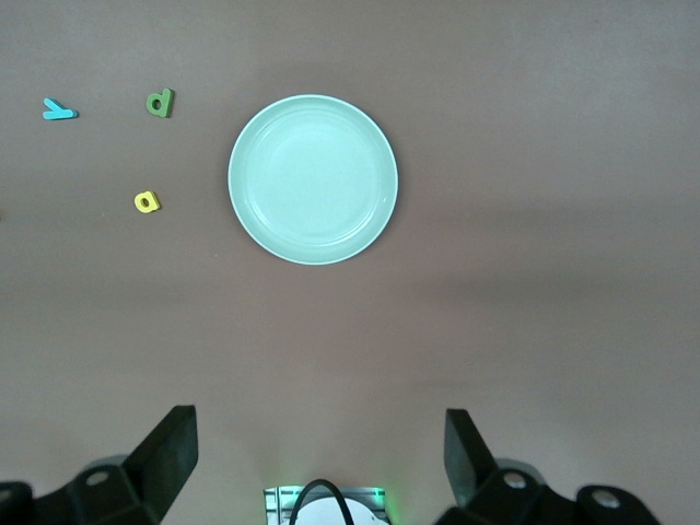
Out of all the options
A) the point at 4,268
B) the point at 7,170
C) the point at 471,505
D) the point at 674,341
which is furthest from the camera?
the point at 674,341

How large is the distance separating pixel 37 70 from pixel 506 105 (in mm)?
538

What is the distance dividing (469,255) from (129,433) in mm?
576

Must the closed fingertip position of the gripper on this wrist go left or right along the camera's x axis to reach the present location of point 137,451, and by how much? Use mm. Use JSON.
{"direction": "left", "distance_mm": 50}

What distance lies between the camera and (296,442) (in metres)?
0.656

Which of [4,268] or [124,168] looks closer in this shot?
[124,168]

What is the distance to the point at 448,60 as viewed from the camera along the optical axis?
0.476m

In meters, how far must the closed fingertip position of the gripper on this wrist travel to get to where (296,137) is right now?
0.396

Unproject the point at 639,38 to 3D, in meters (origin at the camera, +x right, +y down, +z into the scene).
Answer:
(0.321, -0.253, 0.471)

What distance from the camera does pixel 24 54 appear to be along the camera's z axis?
46.9 centimetres

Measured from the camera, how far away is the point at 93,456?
0.662 meters

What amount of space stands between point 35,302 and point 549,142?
702 mm

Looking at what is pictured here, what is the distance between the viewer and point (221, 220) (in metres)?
0.536

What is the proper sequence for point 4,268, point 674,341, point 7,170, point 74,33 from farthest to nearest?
point 674,341 → point 4,268 → point 7,170 → point 74,33

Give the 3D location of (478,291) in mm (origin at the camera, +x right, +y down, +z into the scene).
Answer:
(170, 37, 572)

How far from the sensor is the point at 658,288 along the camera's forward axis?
573 mm

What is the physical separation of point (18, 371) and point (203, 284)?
0.316 metres

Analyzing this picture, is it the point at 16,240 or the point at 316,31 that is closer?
the point at 316,31

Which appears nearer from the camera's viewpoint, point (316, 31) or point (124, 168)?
point (316, 31)

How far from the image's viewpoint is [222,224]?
538mm

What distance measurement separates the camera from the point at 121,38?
1.525 feet

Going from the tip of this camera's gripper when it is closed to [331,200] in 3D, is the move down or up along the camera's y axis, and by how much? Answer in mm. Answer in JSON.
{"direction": "up", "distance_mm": 138}

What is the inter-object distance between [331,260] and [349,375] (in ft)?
0.613

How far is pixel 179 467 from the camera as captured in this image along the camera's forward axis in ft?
0.442

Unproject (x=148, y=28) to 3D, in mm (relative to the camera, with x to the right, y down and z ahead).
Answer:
(-225, -259, 462)

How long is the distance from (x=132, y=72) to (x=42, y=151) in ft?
0.497

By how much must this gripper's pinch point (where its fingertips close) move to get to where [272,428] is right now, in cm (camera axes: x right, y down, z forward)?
(-11.2, 19.2, 48.3)
